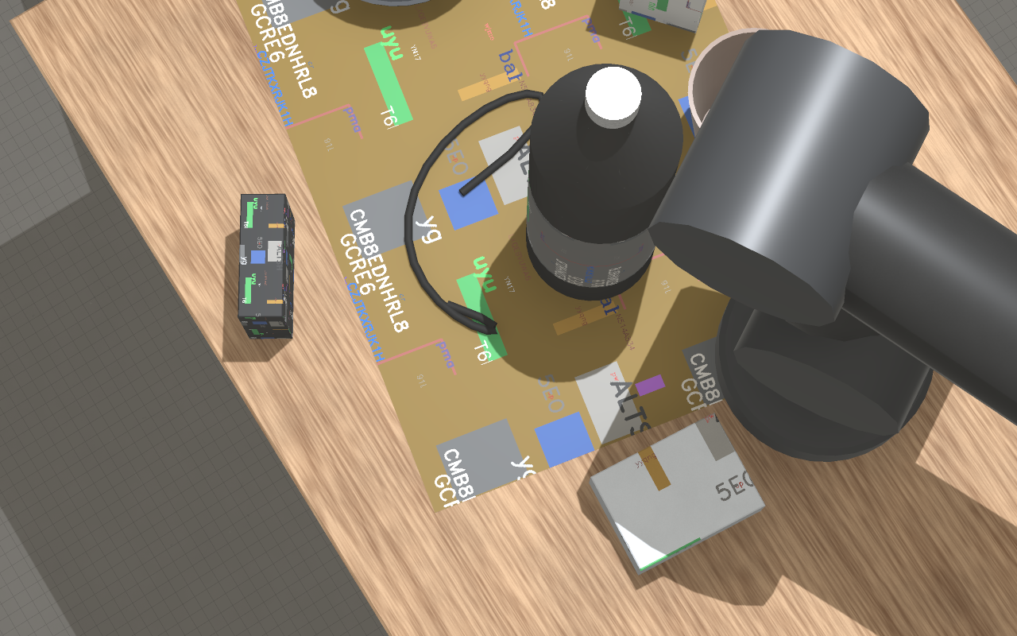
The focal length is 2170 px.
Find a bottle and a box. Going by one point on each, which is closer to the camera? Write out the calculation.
Bottle: pixel (598, 178), depth ≈ 121.6 cm
Box: pixel (266, 266), depth ≈ 139.6 cm
Depths: 121.6 < 139.6
Closer: bottle
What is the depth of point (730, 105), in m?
1.123
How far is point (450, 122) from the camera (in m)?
1.489
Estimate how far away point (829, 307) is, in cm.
110.9
